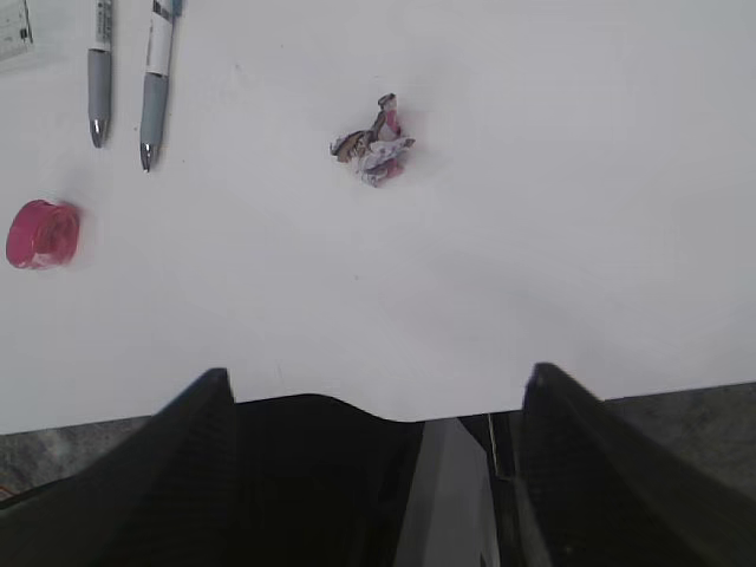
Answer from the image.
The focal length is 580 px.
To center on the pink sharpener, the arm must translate left.
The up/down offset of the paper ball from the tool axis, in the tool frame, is 11 millimeters up.
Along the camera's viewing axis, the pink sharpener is 335 millimeters out.
